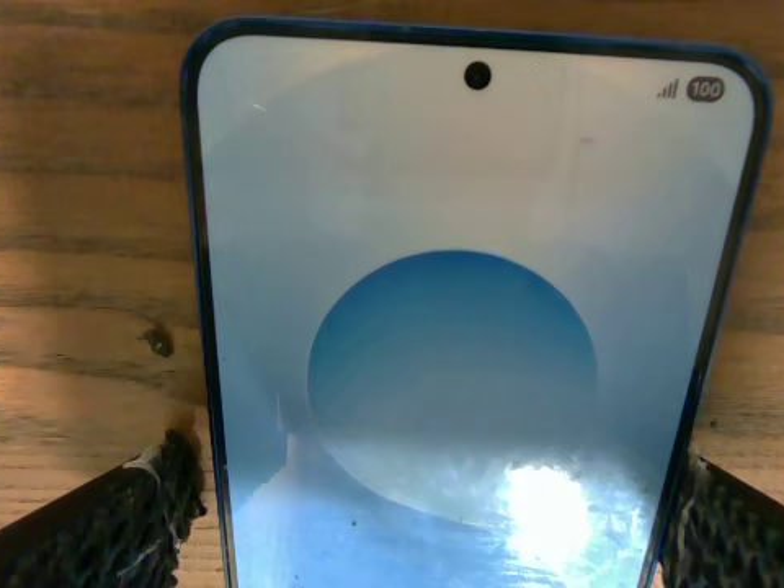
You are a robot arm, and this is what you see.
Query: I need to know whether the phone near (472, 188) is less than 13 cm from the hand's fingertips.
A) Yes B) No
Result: A)
